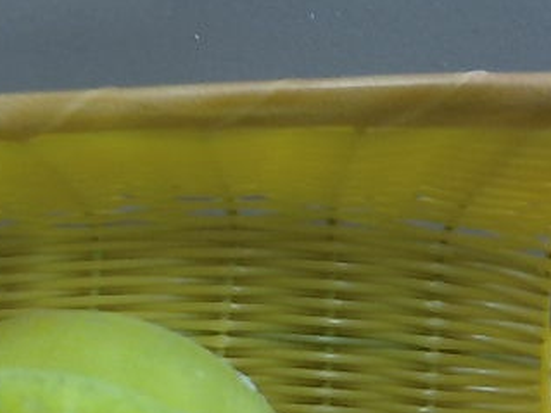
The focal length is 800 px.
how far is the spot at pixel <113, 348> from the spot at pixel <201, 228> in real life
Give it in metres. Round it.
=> 0.12 m or so.
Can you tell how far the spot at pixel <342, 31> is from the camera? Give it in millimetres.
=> The camera is 256 mm from the spot at pixel <342, 31>.
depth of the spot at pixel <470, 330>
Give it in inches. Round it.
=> Approximately 9 in.
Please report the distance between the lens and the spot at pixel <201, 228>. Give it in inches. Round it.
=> 10 in or so.
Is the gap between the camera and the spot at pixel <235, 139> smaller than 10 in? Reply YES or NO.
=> YES
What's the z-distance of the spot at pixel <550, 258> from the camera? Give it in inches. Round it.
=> The depth is 9 in.
